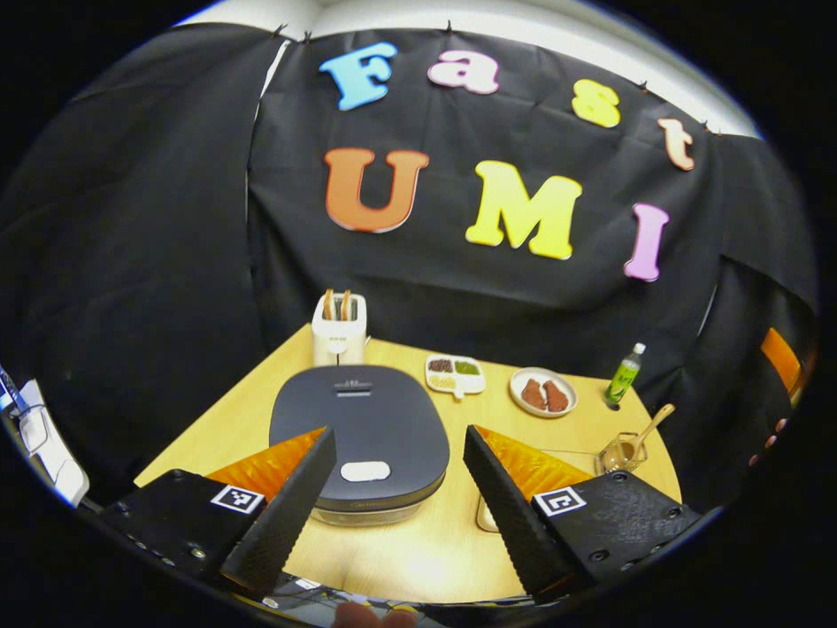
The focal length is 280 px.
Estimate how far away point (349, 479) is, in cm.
20.6
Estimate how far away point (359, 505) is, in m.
0.19
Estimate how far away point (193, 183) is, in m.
0.54
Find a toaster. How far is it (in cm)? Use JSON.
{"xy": [339, 330], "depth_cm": 55.1}
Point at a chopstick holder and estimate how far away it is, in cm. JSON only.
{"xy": [621, 452], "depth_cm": 36.5}
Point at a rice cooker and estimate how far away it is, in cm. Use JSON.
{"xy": [361, 438], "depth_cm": 26.3}
